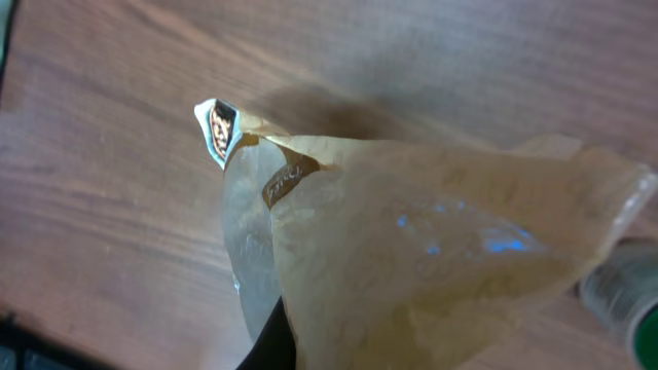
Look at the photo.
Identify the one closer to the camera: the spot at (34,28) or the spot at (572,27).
The spot at (572,27), it seems.
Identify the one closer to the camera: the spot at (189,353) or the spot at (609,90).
The spot at (609,90), it seems.
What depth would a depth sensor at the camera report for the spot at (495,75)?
Roughly 21.8 cm.
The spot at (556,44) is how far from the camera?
That's 20.8 cm.
